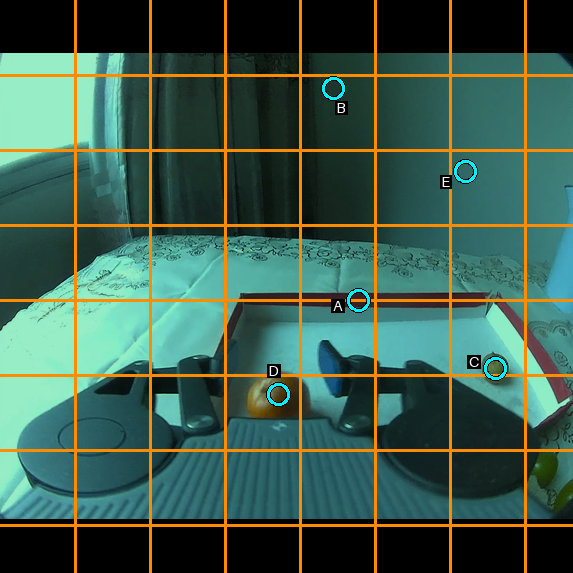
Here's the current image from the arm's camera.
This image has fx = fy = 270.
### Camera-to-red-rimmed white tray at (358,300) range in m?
0.279

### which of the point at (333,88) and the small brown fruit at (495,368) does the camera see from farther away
point at (333,88)

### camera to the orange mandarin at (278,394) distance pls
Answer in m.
0.154

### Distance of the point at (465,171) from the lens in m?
0.749

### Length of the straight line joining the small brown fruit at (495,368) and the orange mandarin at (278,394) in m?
0.195

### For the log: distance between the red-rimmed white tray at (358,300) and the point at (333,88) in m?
1.072

